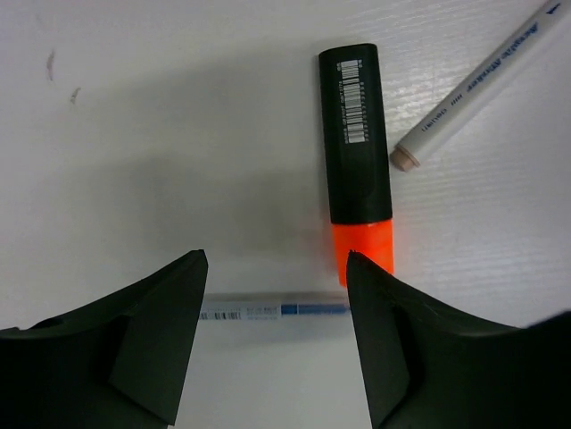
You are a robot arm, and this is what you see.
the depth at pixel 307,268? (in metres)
Roughly 0.178 m from the viewpoint.
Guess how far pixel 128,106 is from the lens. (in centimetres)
Roughly 16.5 cm.
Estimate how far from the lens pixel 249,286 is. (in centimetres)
Estimated at 18.4 cm.
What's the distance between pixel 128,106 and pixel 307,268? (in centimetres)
The distance is about 11.7 cm.
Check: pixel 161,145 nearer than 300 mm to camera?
Yes
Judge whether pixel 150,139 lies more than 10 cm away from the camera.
Yes
